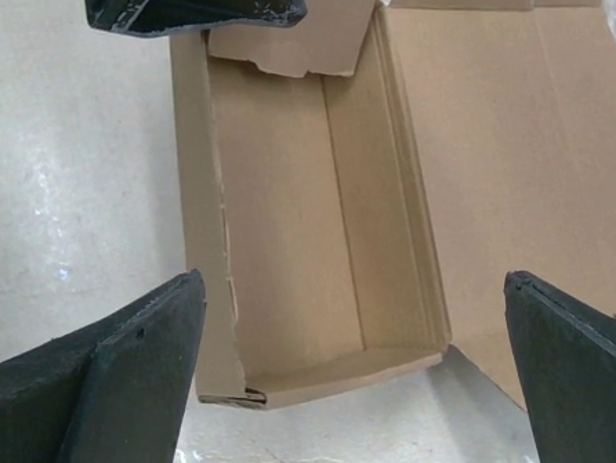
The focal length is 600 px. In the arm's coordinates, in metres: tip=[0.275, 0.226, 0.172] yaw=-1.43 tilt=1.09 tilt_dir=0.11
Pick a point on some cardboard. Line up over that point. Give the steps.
Cardboard: pixel (415, 176)
Spot straight below the gripper: (339, 298)
Gap right in the image ≈ 0.035 m
Gap up in the image ≈ 0.056 m
Image right, in the arm's axes = (cos(yaw), sin(yaw)) = (cos(-1.43), sin(-1.43)) = (0.140, -0.990)
Image up, in the arm's axes = (-sin(yaw), cos(yaw)) = (0.990, 0.140)
Move = gap right × image right + gap up × image up = 0.035 × (0.140, -0.990) + 0.056 × (0.990, 0.140) = (0.060, -0.027) m
Goal = tip + move = (0.275, 0.226) + (0.060, -0.027) = (0.335, 0.199) m
Length of the move = √(0.060² + (-0.027)²) = 0.066 m
Already lined up (within 0.02 m)? 0.066 ≥ 0.02, so no
